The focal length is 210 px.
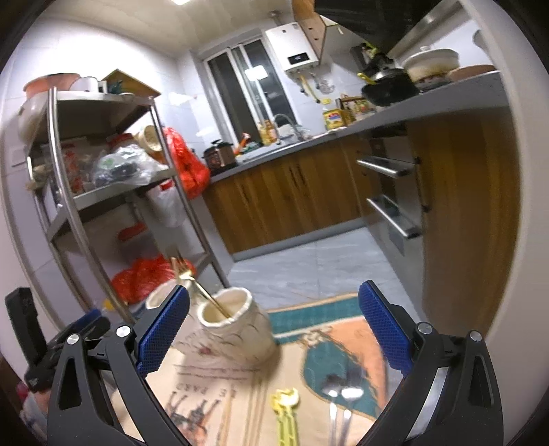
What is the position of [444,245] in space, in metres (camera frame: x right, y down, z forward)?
(0.422, 0.047, 0.398)

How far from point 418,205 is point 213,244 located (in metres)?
1.527

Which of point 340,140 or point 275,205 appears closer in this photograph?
point 340,140

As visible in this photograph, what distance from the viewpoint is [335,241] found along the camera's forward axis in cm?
161.8

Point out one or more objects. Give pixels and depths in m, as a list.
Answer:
- gold fork (188, 275): 0.290 m
- yellow utensil (285, 407): 0.179 m

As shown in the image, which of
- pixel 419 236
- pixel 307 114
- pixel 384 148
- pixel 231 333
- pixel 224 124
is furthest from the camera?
pixel 224 124

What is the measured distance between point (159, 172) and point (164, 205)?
303 millimetres

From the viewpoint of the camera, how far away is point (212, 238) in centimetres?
172.6

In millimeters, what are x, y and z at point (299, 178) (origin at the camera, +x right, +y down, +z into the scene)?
(183, -363, 1569)

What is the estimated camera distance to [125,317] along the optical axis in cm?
44.9

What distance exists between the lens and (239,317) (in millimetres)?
235

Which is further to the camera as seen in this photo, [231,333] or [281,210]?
[281,210]

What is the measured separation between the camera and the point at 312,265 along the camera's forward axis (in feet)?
4.712

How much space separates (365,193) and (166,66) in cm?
221.9

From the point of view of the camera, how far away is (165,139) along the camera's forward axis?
0.816m

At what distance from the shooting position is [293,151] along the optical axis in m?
1.496

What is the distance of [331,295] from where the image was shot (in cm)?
108.7

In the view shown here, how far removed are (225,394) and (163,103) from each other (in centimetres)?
200.7
